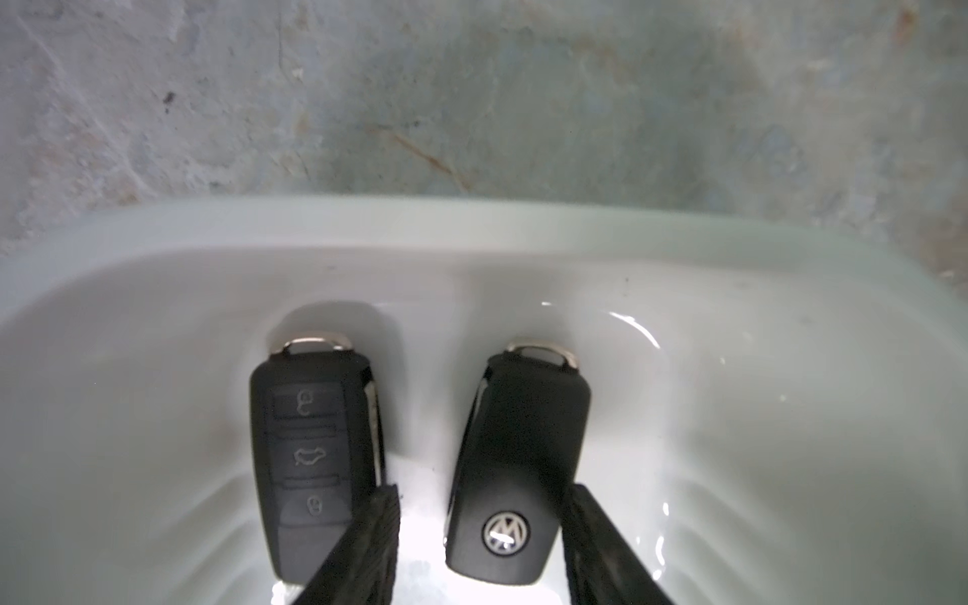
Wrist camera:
The gap from the gripper tips to the black car key at x=317, y=437 is around 48 millimeters.
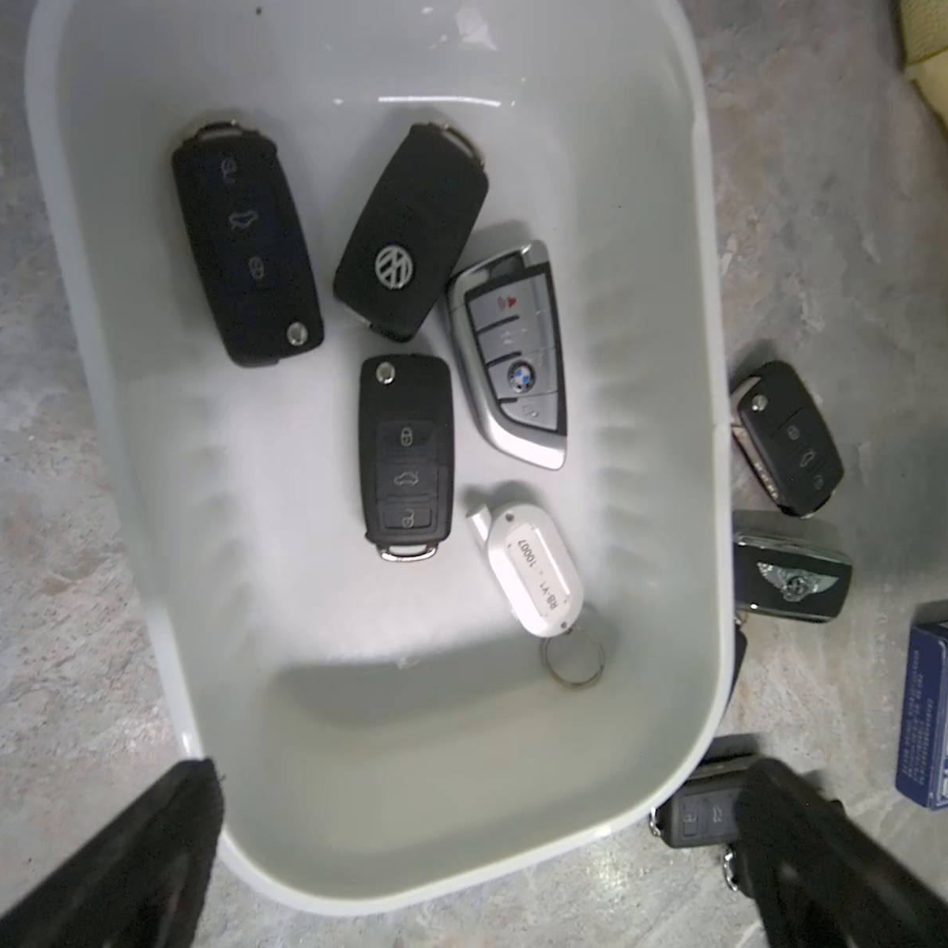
The gap from the gripper tips to the black car key at x=227, y=172 is around 171 millimeters.
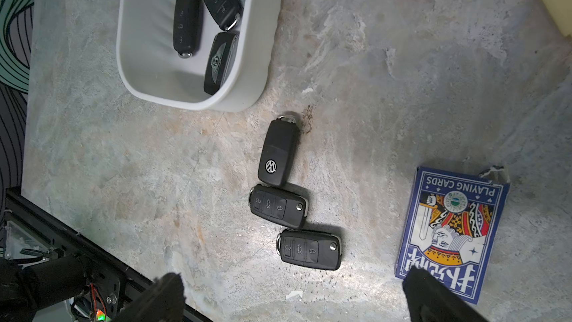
The gap from the gripper tips to the car key at x=311, y=249 is around 127 millimeters.
